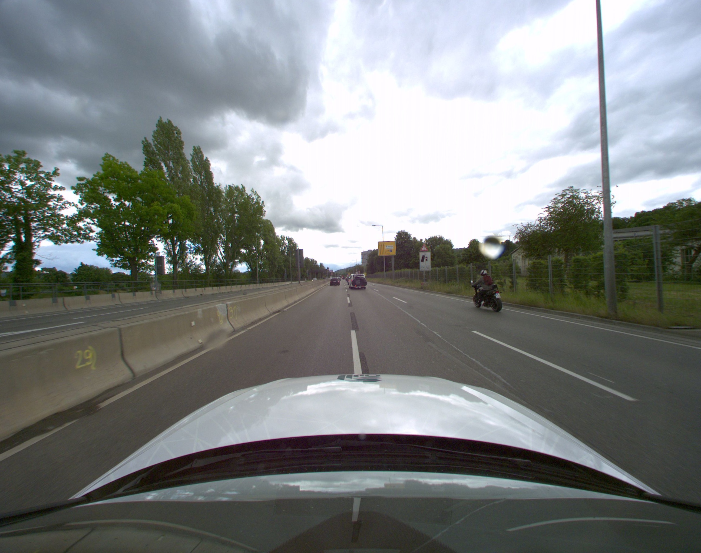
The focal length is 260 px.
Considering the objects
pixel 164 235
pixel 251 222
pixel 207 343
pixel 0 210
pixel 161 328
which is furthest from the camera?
pixel 251 222

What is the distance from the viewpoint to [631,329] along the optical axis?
6678 millimetres

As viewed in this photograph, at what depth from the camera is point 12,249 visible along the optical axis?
56.5 feet

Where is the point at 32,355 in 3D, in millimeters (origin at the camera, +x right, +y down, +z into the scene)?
(-3643, 895, 2962)

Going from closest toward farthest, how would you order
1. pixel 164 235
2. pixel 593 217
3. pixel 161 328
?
pixel 161 328, pixel 164 235, pixel 593 217

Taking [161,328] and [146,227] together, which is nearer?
[161,328]

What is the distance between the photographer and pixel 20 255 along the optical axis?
15.6 m

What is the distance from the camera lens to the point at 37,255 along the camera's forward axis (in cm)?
1782

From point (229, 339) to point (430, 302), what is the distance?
10623 millimetres

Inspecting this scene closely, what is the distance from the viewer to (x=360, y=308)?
496 inches

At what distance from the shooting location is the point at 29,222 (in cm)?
1757

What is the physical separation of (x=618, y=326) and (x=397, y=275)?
138ft

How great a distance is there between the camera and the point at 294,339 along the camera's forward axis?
6.54 meters

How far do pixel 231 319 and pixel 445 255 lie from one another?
234 ft

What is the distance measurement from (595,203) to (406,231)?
44.0 metres

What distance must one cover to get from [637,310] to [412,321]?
19.5 ft

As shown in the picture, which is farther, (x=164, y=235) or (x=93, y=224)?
(x=164, y=235)

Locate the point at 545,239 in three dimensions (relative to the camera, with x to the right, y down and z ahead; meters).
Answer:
(26.62, -4.92, 36.82)

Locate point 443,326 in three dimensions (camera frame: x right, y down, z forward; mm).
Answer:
(2601, 1500, 7722)

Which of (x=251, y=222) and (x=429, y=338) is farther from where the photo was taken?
(x=251, y=222)

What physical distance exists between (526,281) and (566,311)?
6.65m

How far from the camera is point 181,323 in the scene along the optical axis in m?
5.56

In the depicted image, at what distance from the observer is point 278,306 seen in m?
12.6
